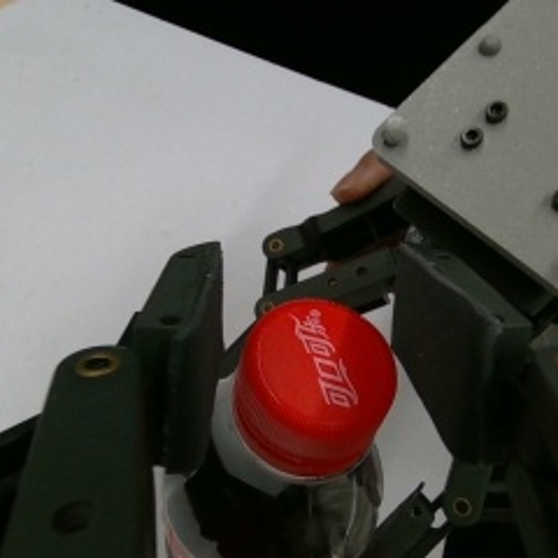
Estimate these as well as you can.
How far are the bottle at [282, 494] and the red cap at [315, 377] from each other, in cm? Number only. 3
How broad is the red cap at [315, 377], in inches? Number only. 1
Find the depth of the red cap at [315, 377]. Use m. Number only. 0.10
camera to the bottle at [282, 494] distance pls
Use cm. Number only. 11
